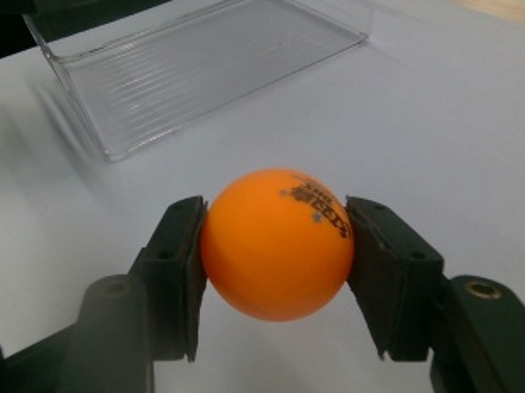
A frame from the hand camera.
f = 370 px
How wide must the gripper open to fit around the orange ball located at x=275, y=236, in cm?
Approx. 3.5 centimetres.
